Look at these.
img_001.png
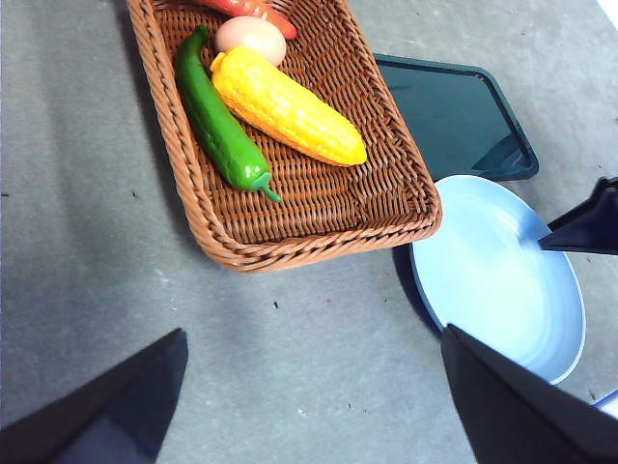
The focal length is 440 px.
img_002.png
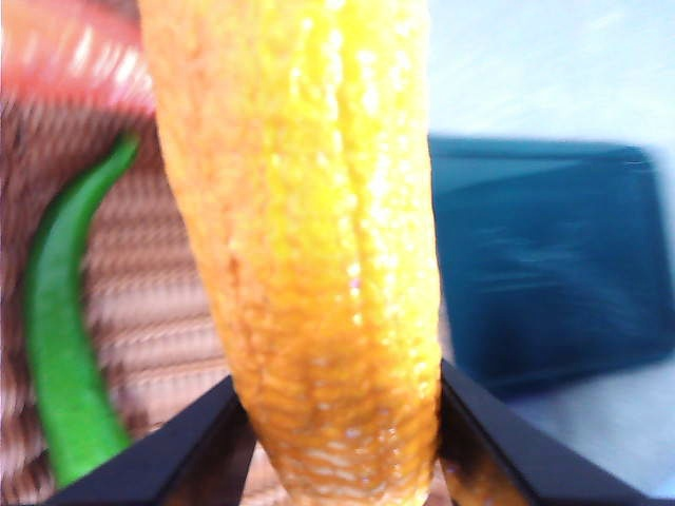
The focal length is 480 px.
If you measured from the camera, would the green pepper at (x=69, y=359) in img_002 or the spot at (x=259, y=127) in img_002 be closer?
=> The spot at (x=259, y=127) in img_002
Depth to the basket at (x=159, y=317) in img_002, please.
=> ~218 mm
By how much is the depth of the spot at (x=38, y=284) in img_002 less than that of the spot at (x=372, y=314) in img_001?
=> 162 mm
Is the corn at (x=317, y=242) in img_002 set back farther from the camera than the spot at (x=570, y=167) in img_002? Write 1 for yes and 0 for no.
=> 0
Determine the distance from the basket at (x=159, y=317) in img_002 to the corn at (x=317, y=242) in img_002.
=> ~168 mm
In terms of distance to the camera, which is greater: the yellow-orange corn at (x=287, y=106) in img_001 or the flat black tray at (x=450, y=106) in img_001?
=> The flat black tray
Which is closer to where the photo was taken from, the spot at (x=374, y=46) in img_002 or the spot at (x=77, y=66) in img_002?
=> The spot at (x=374, y=46) in img_002
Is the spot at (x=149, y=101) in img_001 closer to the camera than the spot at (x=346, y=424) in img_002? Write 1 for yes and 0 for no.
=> 0
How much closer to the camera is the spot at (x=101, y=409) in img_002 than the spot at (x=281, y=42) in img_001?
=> 180 mm
